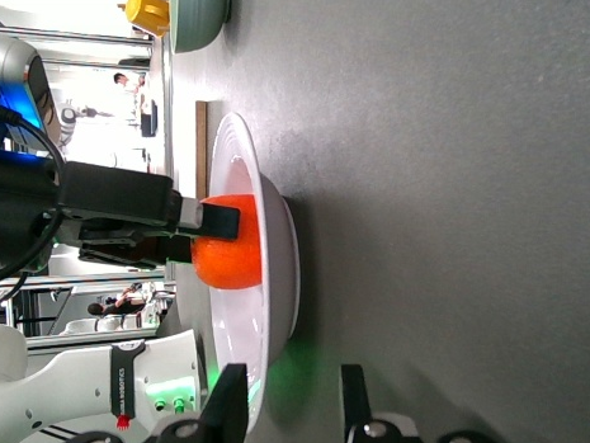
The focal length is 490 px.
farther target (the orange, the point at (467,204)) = The orange
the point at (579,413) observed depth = 0.11 m
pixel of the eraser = Not in frame
